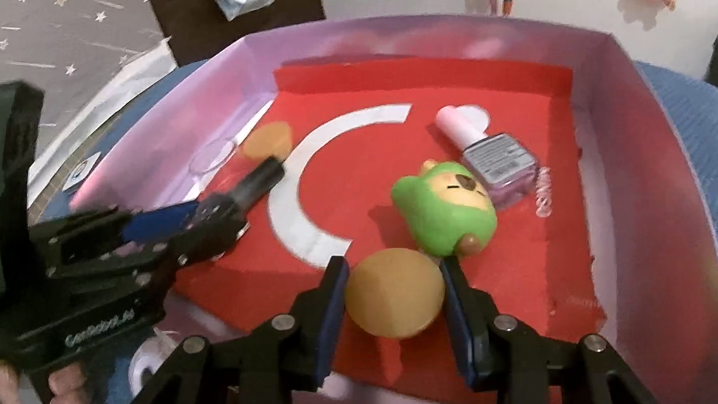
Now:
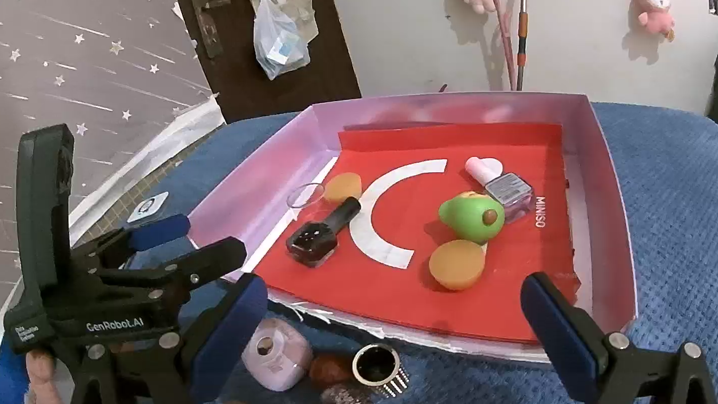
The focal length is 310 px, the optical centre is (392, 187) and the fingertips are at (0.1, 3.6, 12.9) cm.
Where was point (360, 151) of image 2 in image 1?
[300, 94]
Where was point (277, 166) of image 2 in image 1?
[200, 115]
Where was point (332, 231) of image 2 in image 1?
[240, 207]
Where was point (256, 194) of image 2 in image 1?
[173, 151]
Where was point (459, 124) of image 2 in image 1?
[432, 59]
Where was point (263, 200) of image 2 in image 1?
[180, 159]
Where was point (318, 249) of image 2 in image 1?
[218, 231]
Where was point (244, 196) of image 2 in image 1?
[160, 153]
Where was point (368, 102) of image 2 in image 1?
[316, 29]
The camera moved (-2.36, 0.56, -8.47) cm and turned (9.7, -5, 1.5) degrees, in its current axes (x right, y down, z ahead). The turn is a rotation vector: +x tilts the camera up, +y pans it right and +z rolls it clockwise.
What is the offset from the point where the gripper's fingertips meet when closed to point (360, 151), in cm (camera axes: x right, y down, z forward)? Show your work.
Same point in image 1: (300, 94)
Lens distortion: too large to triangulate
Estimated depth ≈ 37.0 cm
Right of the camera = (x - centre x) · depth / focal length = (360 - 392) · 37.0 / 310 = -3.8 cm
Down from the camera = (y - centre y) · depth / focal length = (151 - 187) · 37.0 / 310 = -4.3 cm
From the fingertips = (right, down, depth) - fingertips = (-3.8, -4.3, 37.0) - (0.1, 3.6, 12.9) = (-3.9, -7.9, 24.1) cm
If I closed now, would that point be between the fingertips? no
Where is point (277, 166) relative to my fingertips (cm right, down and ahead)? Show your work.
Same point in image 1: (200, 115)
Lens distortion: too large to triangulate
Estimated depth ≈ 32.8 cm
Right of the camera ≈ -12.8 cm
Down from the camera ≈ -2.2 cm
From the fingertips = (right, down, depth) - fingertips = (-12.8, -2.2, 32.8) - (0.1, 3.6, 12.9) = (-12.9, -5.8, 19.9) cm
If I closed now, would that point be between the fingertips? no
